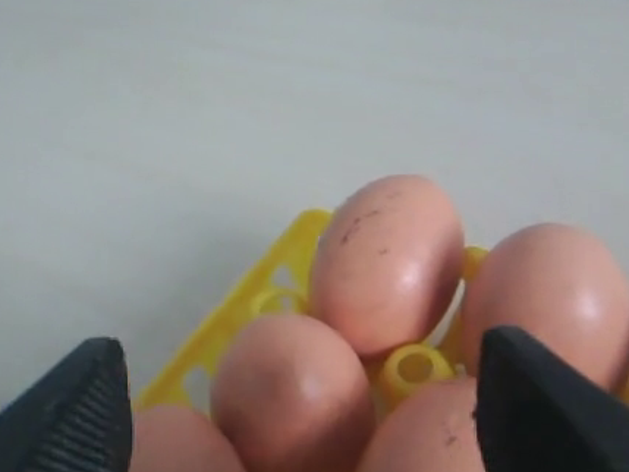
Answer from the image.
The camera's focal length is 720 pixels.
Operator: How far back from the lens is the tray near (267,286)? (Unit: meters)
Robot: 0.244 meters.
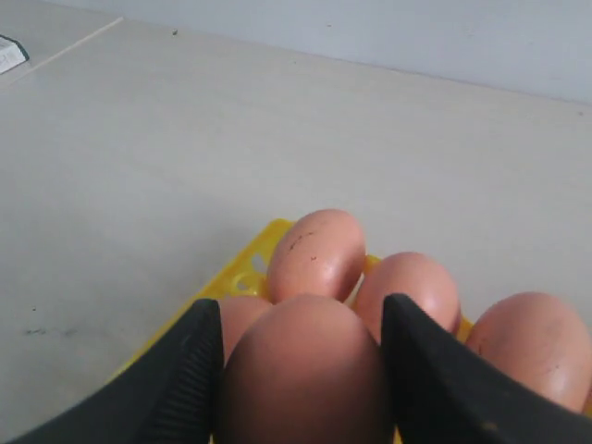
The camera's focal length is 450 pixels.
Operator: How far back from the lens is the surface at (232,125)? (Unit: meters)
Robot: 0.410 meters.
